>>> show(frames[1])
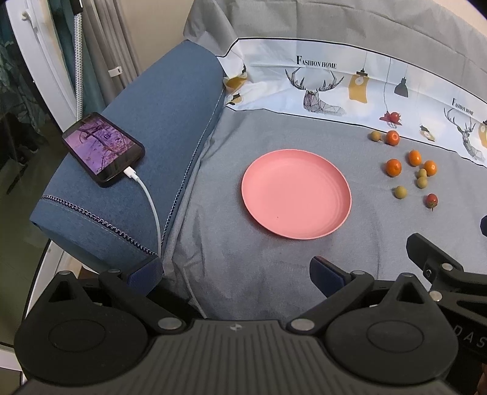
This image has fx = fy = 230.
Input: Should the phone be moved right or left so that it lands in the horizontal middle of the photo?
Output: Right
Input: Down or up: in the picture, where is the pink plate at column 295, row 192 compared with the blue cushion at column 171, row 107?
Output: Down
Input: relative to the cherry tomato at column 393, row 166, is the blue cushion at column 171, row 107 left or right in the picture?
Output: Left
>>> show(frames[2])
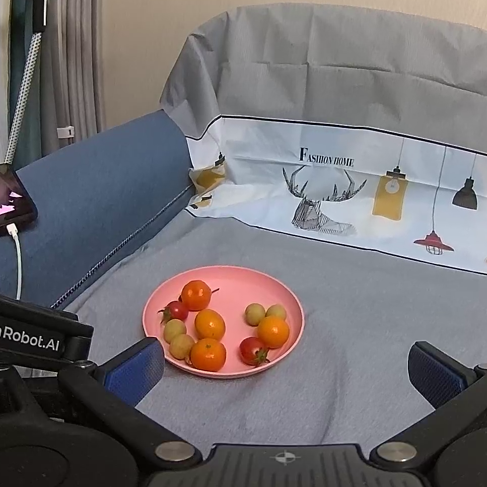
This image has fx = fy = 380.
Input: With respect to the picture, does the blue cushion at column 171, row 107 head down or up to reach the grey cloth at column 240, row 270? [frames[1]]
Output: Down
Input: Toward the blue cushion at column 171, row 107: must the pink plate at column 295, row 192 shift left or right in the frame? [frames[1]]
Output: Left
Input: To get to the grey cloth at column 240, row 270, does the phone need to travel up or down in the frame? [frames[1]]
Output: Down
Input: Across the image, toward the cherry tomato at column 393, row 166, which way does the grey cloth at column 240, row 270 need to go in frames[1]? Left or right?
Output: Right
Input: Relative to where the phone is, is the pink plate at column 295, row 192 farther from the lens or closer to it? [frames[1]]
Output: Farther
